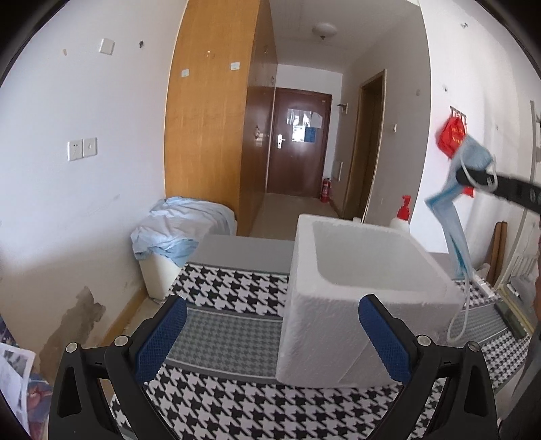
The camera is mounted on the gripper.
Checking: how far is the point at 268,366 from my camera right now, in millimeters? Roughly 240 millimeters.
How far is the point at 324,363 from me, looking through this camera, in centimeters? It's about 17.6 centimeters away.
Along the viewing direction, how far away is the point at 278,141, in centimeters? Around 351.8 centimeters.
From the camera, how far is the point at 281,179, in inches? 150.5 inches.
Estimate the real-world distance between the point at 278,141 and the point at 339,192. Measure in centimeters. About 145.8 centimeters apart.
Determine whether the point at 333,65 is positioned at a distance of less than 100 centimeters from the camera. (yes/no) No
